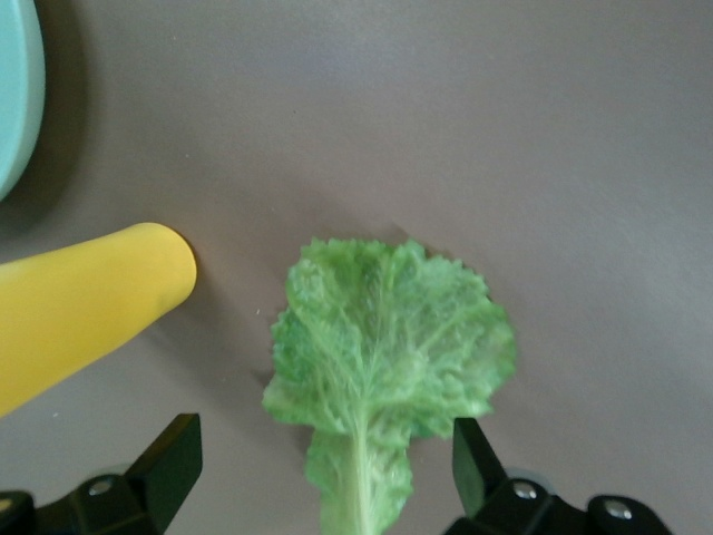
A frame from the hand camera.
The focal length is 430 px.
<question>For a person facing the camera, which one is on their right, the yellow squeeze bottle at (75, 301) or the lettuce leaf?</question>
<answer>the yellow squeeze bottle</answer>
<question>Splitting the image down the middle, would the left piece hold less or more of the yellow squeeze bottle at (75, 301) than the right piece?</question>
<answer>more</answer>
